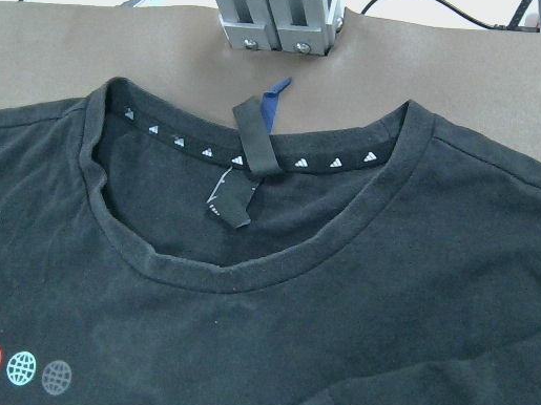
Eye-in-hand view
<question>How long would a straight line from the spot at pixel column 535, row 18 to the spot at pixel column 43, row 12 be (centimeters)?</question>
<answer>37.4 cm</answer>
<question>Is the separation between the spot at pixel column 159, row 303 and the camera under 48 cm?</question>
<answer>yes</answer>
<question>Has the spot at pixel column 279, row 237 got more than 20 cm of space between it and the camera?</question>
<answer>yes</answer>
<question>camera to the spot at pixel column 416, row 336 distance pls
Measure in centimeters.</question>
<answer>23.1 cm</answer>
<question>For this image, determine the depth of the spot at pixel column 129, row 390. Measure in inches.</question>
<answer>9.8 in</answer>
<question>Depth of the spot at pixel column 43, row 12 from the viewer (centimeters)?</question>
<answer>35.9 cm</answer>
